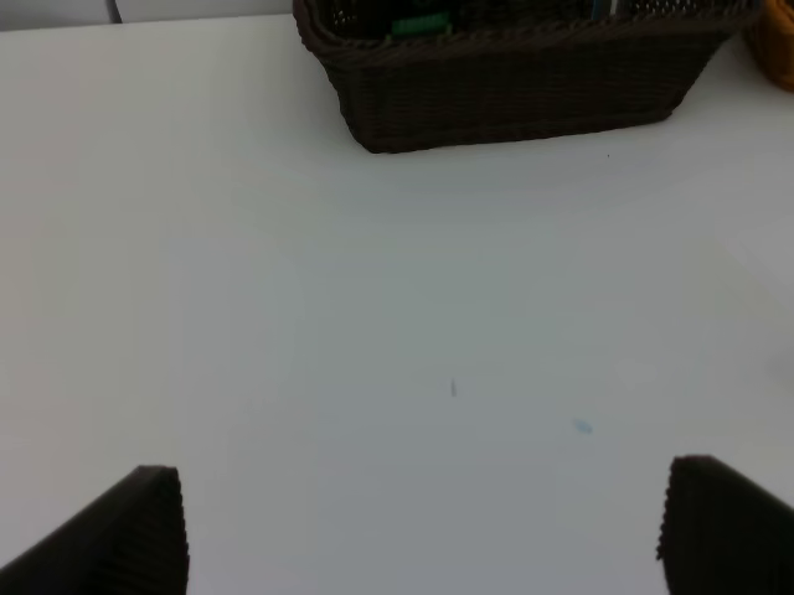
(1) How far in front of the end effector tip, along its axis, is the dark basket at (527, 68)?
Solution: 0.398 m.
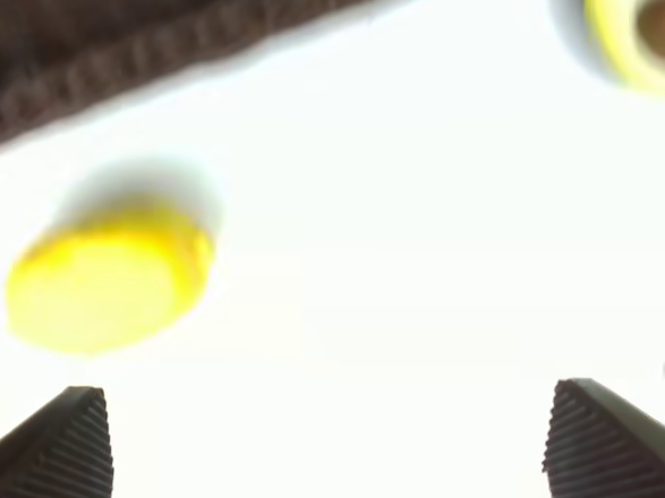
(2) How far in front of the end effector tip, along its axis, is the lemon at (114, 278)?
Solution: 0.130 m.
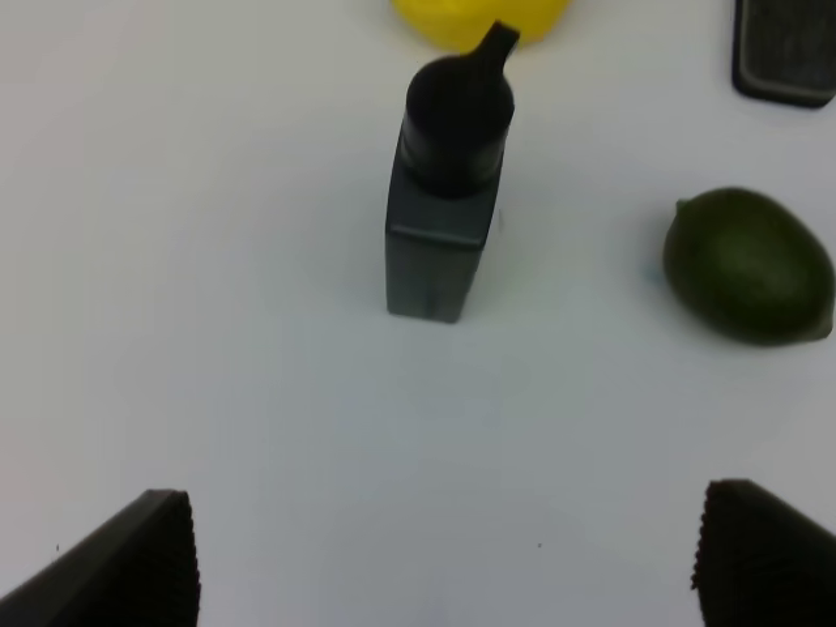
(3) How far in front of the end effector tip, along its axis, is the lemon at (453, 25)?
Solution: 0.298 m.
